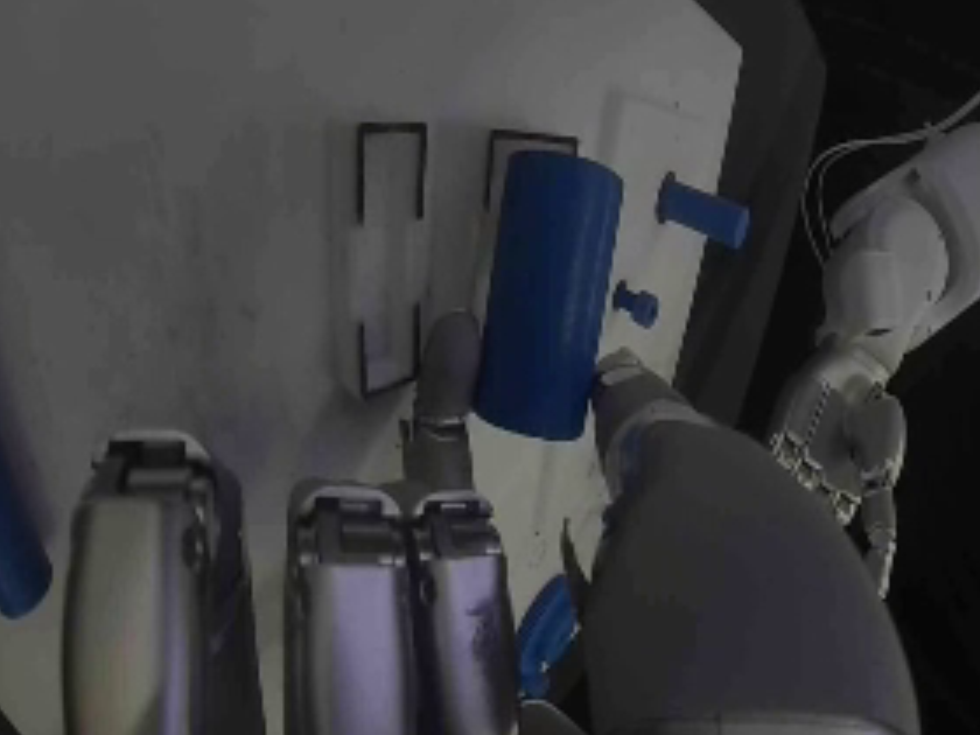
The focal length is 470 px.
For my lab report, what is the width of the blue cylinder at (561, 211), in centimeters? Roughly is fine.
3 cm wide.
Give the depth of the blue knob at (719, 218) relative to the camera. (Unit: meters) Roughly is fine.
Approximately 0.19 m.
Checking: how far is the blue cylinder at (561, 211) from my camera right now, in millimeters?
Maybe 108 mm.
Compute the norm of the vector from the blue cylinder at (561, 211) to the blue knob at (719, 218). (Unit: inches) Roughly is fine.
About 5 in apart.
